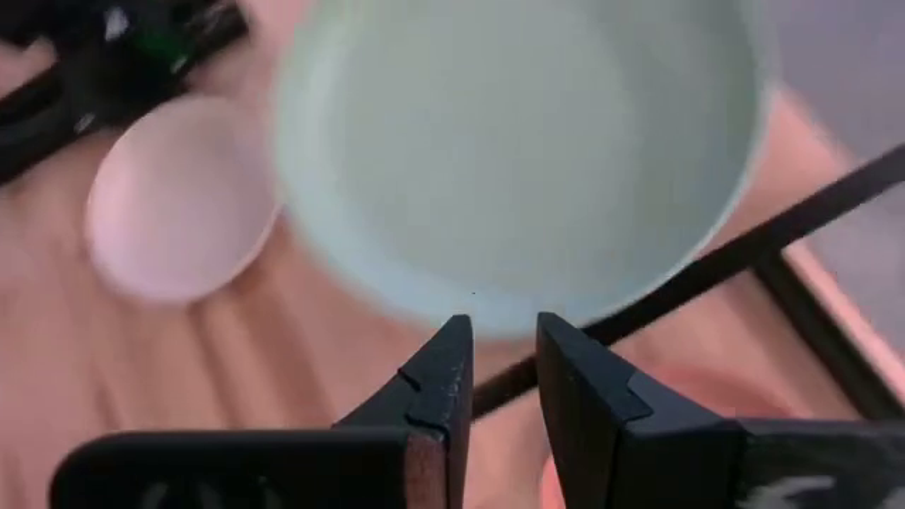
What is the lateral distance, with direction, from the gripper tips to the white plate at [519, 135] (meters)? Right 0.015 meters
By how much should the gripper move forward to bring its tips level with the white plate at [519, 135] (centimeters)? 11.7 centimeters
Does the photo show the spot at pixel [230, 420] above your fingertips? No
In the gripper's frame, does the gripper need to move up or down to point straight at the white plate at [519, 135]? Up
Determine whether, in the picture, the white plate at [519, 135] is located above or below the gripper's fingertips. Above
